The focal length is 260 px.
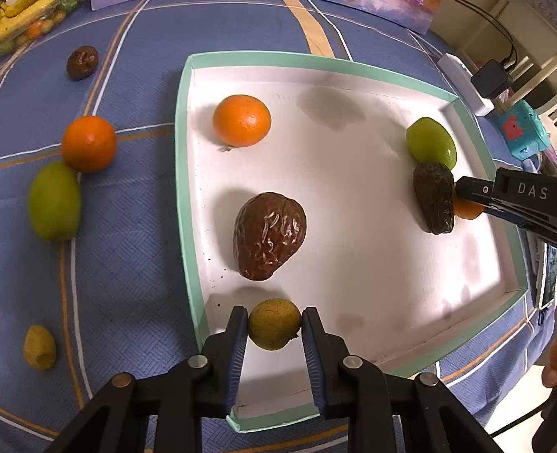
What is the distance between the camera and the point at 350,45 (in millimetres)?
225

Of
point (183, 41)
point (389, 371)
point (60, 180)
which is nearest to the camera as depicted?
point (60, 180)

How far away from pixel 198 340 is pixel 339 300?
0.270 feet

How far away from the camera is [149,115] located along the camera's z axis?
0.151m

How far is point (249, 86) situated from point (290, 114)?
4.0 centimetres

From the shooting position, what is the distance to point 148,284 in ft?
0.394

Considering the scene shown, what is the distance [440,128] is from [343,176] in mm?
97

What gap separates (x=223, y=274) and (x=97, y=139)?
0.352ft

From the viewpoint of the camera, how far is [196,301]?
3.98 inches

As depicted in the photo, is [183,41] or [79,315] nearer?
[79,315]

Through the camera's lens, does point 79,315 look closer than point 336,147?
Yes

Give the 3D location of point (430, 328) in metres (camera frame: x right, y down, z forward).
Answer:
(0.109, 0.070, 0.147)

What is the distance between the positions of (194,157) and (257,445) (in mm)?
172

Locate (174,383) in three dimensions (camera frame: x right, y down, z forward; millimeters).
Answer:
(-30, 46, 60)

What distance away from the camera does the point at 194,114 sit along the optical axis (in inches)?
6.13

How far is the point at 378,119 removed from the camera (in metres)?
0.194

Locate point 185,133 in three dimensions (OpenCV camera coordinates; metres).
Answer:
(-0.050, -0.052, 0.127)

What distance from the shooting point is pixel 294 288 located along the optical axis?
0.135 m

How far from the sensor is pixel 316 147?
16.8 centimetres

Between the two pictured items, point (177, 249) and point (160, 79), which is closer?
point (177, 249)

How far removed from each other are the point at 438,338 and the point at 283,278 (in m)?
0.125

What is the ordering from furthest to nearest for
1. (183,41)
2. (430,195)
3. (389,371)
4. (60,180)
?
(183,41), (430,195), (389,371), (60,180)

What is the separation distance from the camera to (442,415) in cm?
4.6
